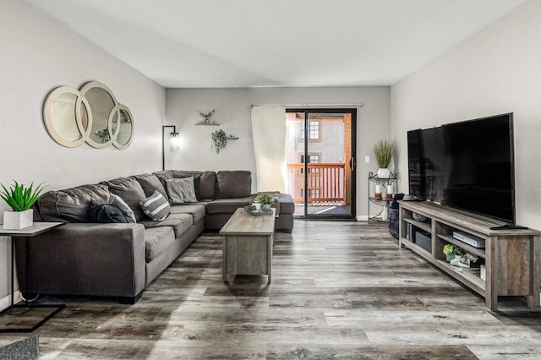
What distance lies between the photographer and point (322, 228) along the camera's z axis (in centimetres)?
523

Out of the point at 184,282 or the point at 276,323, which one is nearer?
the point at 276,323

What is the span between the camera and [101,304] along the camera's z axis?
253 centimetres

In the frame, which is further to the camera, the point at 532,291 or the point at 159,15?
the point at 159,15

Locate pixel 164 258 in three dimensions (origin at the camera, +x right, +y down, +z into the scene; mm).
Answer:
(-1054, 777, 3145)

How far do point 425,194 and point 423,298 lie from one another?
1.57 meters

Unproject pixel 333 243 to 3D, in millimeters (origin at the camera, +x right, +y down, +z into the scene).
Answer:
(857, 868, 4305)

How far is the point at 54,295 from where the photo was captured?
263 centimetres

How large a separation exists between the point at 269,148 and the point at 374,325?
411cm

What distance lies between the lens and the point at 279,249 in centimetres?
404

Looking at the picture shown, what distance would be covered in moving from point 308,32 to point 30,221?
302 centimetres

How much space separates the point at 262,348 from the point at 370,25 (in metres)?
3.02

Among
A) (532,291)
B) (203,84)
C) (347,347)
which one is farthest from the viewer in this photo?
(203,84)

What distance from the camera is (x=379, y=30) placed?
3244 mm

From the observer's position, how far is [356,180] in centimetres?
589

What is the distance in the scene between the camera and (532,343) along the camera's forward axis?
198cm

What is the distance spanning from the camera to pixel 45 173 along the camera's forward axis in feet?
9.42

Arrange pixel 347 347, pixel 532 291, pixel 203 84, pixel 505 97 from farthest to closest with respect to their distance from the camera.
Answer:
1. pixel 203 84
2. pixel 505 97
3. pixel 532 291
4. pixel 347 347

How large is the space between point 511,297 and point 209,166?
4.73 metres

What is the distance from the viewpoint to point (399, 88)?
5.39 metres

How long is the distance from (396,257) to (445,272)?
59 cm

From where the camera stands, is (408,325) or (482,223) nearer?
(408,325)

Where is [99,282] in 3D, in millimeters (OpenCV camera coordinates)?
(-1360, 816, 2514)
